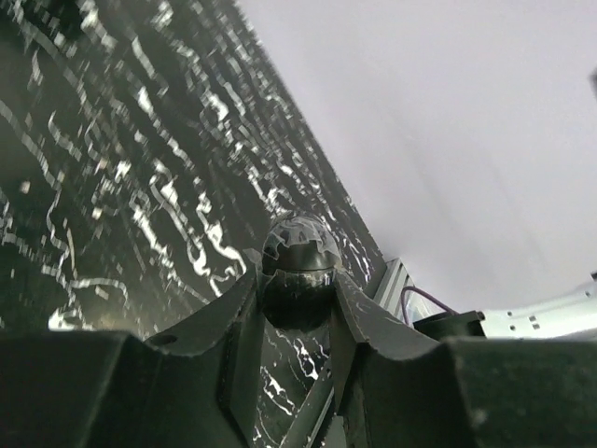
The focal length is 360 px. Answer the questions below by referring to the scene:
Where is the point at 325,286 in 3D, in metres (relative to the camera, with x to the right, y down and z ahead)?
(0.008, 0.019, 0.121)

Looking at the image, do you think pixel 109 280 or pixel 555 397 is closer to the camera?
pixel 555 397

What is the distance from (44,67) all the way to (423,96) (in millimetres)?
600

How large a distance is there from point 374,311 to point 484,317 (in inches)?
16.97

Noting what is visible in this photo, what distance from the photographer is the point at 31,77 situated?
28.7 cm

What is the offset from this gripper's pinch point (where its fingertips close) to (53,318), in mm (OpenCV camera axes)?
(-155, 39, 80)

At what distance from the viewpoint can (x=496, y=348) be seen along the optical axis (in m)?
0.034

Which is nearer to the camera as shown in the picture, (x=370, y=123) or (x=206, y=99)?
(x=206, y=99)

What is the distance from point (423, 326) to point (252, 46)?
22.05 inches

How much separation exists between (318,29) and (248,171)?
0.412 m

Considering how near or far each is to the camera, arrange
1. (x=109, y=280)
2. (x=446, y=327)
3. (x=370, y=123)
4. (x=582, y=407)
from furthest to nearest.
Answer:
(x=370, y=123)
(x=446, y=327)
(x=109, y=280)
(x=582, y=407)

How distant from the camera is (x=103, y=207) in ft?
0.950

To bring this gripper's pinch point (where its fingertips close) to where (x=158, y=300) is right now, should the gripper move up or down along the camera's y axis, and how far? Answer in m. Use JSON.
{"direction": "down", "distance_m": 0.040}

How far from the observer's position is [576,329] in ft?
1.475

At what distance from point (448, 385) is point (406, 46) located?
748mm

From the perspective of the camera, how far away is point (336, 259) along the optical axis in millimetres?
127

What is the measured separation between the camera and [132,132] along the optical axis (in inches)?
13.72

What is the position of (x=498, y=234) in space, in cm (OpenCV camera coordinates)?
(39.3, 1.4, 71.5)

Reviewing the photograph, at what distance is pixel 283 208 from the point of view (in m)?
0.509

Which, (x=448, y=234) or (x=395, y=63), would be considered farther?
(x=448, y=234)

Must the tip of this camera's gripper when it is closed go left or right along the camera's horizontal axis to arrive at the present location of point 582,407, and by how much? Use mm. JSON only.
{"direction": "right", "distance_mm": 26}

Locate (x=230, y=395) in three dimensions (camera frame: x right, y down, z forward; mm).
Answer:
(-13, 32, 69)

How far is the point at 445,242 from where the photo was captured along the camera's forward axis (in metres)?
0.759

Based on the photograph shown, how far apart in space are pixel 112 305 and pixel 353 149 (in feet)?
1.978

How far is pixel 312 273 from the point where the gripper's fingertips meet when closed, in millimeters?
32

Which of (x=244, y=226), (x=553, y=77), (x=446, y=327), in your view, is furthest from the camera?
(x=553, y=77)

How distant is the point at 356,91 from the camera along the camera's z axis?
2.384 ft
